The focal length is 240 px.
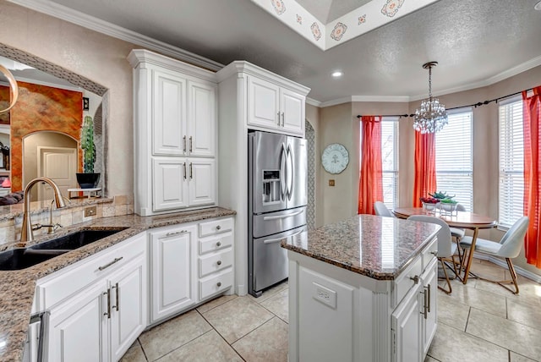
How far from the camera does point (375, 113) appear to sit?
4328 millimetres

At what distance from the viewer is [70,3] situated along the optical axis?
6.31 feet

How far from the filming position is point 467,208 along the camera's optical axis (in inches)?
149

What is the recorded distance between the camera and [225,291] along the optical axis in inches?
100

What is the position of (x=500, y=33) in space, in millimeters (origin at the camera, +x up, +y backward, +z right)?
(1420, -2309, 2210)

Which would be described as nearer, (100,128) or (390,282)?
(390,282)

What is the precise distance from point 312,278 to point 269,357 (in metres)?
0.90

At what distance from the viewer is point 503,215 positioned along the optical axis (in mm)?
3361

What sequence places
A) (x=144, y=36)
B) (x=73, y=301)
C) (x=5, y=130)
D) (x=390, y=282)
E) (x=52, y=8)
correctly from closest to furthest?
(x=390, y=282), (x=73, y=301), (x=52, y=8), (x=144, y=36), (x=5, y=130)

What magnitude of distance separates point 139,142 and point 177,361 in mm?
1809

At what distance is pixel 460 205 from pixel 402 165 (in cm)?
105

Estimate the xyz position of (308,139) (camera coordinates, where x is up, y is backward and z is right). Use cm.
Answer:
(83, -475, 76)

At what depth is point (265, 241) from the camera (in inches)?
103

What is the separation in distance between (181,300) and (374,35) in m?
3.10

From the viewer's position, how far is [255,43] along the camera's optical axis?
250cm

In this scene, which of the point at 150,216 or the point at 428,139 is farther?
the point at 428,139

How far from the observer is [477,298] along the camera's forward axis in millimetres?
2516

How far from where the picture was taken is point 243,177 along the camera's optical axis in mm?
2494

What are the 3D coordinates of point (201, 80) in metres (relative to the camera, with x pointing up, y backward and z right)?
(1.07, -2.57, -0.74)

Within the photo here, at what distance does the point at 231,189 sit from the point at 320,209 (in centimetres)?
262

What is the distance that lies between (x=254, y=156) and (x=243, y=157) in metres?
0.12

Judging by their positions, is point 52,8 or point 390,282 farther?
point 52,8

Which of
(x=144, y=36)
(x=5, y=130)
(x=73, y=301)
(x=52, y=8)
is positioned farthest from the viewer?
(x=5, y=130)
